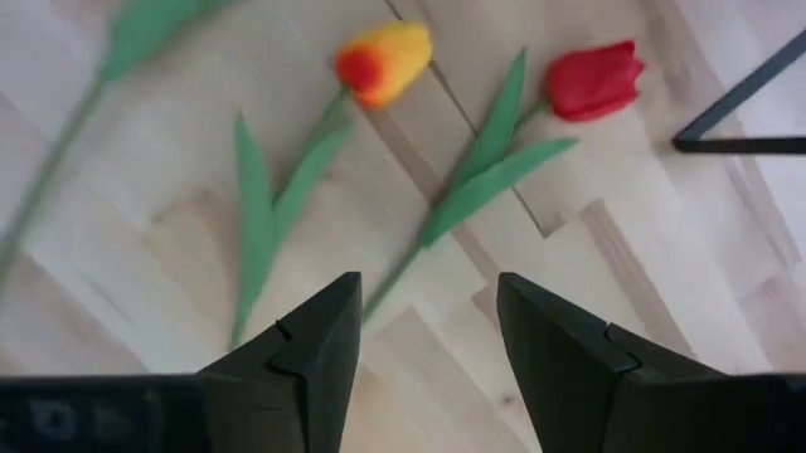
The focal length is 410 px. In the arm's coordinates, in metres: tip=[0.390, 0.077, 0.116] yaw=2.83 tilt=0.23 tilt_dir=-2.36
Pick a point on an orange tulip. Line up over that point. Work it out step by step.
Orange tulip: pixel (382, 61)
Spot straight below the gripper: (394, 218)
Gap right in the picture ≈ -0.008 m
Gap up in the picture ≈ 0.081 m
Picture right, in the arm's axes = (cos(yaw), sin(yaw)) = (cos(2.83), sin(2.83)) = (-0.952, 0.307)
Picture up, in the arm's axes = (-sin(yaw), cos(yaw)) = (-0.307, -0.952)
Move = gap right × picture right + gap up × picture up = -0.008 × (-0.952, 0.307) + 0.081 × (-0.307, -0.952) = (-0.017, -0.080) m
New position = tip + move = (0.390, 0.077) + (-0.017, -0.080) = (0.373, -0.003) m
Distance to move = √((-0.017)² + (-0.080)²) = 0.082 m
Lined up to begin with (within 0.02 m)? 0.082 ≥ 0.02, so no
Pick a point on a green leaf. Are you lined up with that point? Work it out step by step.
Green leaf: pixel (469, 196)
Spot straight below the gripper: (394, 218)
Gap right in the picture ≈ 0.043 m
Gap up in the picture ≈ 0.013 m
Picture right, in the arm's axes = (cos(yaw), sin(yaw)) = (cos(2.83), sin(2.83)) = (-0.952, 0.307)
Picture up, in the arm's axes = (-sin(yaw), cos(yaw)) = (-0.307, -0.952)
Move = gap right × picture right + gap up × picture up = 0.043 × (-0.952, 0.307) + 0.013 × (-0.307, -0.952) = (-0.045, 0.001) m
New position = tip + move = (0.390, 0.077) + (-0.045, 0.001) = (0.345, 0.078) m
Distance to move = √((-0.045)² + 0.001²) = 0.045 m
Lined up (within 0.02 m)? 0.045 ≥ 0.02, so no
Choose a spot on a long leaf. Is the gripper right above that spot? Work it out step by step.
Long leaf: pixel (139, 23)
Spot straight below the gripper: (394, 218)
Gap right in the picture ≈ -0.120 m
Gap up in the picture ≈ 0.097 m
Picture right, in the arm's axes = (cos(yaw), sin(yaw)) = (cos(2.83), sin(2.83)) = (-0.952, 0.307)
Picture up, in the arm's axes = (-sin(yaw), cos(yaw)) = (-0.307, -0.952)
Move = gap right × picture right + gap up × picture up = -0.120 × (-0.952, 0.307) + 0.097 × (-0.307, -0.952) = (0.084, -0.129) m
New position = tip + move = (0.390, 0.077) + (0.084, -0.129) = (0.474, -0.052) m
Distance to move = √(0.084² + (-0.129)²) = 0.154 m
Lined up (within 0.02 m)? 0.154 ≥ 0.02, so no
